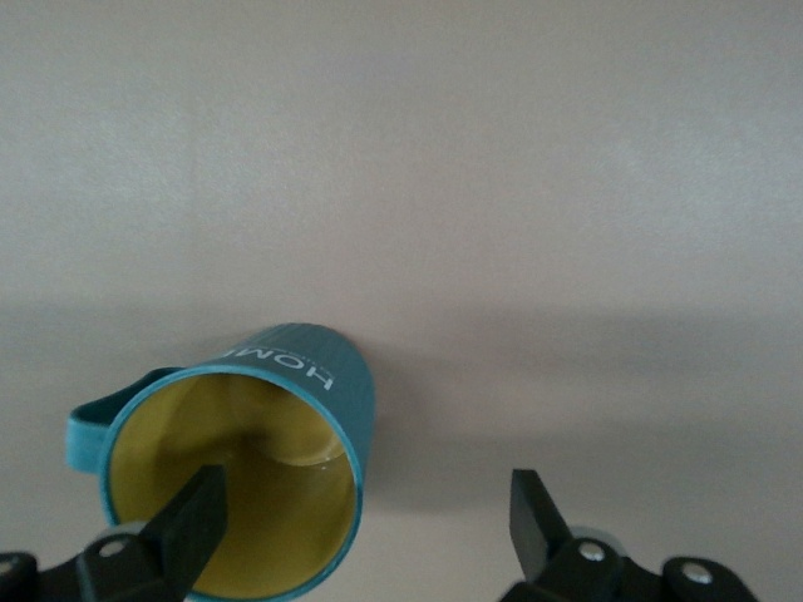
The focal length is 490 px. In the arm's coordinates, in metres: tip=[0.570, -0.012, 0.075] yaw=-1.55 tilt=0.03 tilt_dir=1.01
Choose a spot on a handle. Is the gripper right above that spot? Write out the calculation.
Handle: pixel (90, 420)
Going straight down, the gripper lands at: (386, 402)
Gap right in the image ≈ -0.102 m
Gap up in the image ≈ 0.017 m (as if seen from straight overhead; perspective puts the point's pixel below the landing spot)
Image right, in the arm's axes = (cos(yaw), sin(yaw)) = (cos(-1.55), sin(-1.55)) = (0.021, -1.000)
Image up, in the arm's axes = (-sin(yaw), cos(yaw)) = (1.000, 0.021)
Move = gap right · image right + gap up · image up = -0.102 · (0.021, -1.000) + 0.017 · (1.000, 0.021) = (0.015, 0.102) m
Goal = tip + move = (0.570, -0.012) + (0.015, 0.102) = (0.585, 0.090) m
Length of the move = √(0.015² + 0.102²) = 0.103 m
Lined up (within 0.02 m)? 0.103 ≥ 0.02, so no
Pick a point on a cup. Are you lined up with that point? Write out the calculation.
Cup: pixel (277, 410)
Going straight down, the gripper lands at: (386, 402)
Gap right in the image ≈ -0.055 m
Gap up in the image ≈ -0.004 m
Image right, in the arm's axes = (cos(yaw), sin(yaw)) = (cos(-1.55), sin(-1.55)) = (0.021, -1.000)
Image up, in the arm's axes = (-sin(yaw), cos(yaw)) = (1.000, 0.021)
Move = gap right · image right + gap up · image up = -0.055 · (0.021, -1.000) + (-0.004) · (1.000, 0.021) = (-0.005, 0.055) m
Goal = tip + move = (0.570, -0.012) + (-0.005, 0.055) = (0.565, 0.043) m
Length of the move = √((-0.005)² + 0.055²) = 0.055 m
Lined up (within 0.02 m)? 0.055 ≥ 0.02, so no
